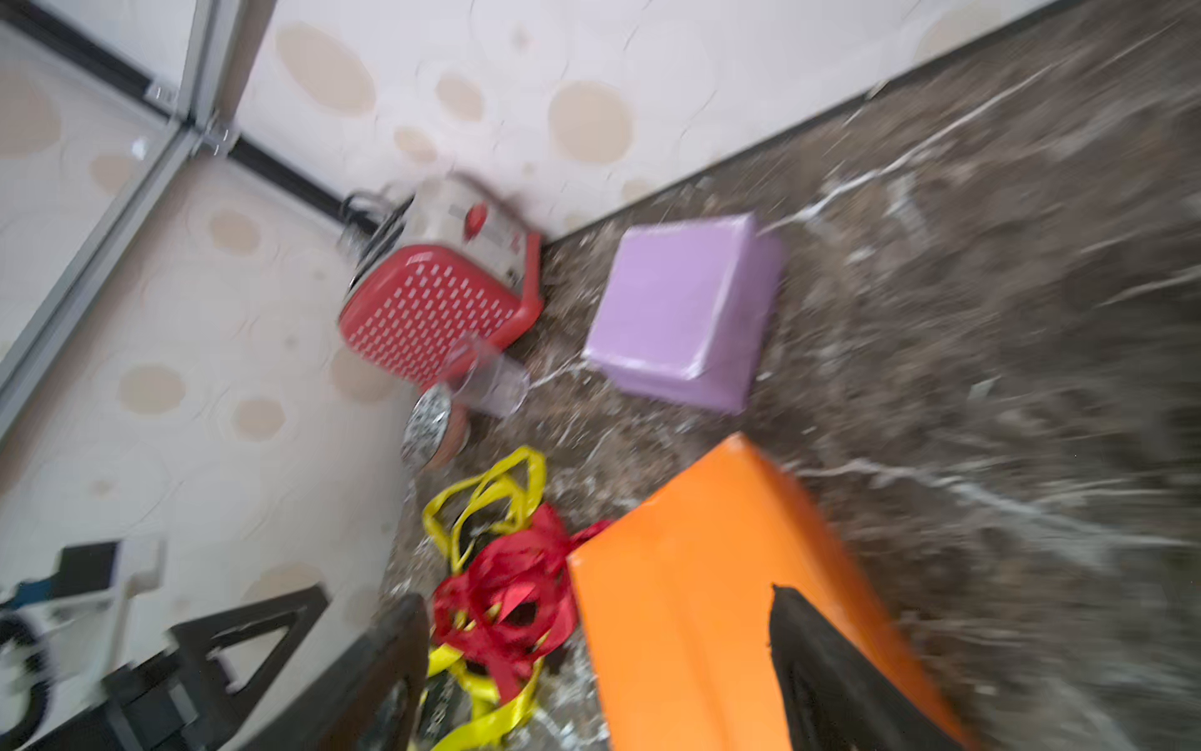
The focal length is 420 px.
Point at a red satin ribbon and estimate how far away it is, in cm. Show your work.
Location: (515, 572)
Endpoints: (464, 655), (577, 534)
Size in the image = √((577 - 464)² + (655 - 534)²) = 166 px
Physical size ≈ 15.8 cm
Distance from the camera = focal length × physical size / size in the image = 420 × 15.8 / 166 = 40.0 cm
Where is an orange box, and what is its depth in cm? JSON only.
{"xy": [673, 577], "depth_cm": 22.8}
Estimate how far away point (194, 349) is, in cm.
55.5
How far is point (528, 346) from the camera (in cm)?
59.9
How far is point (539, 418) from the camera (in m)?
0.53
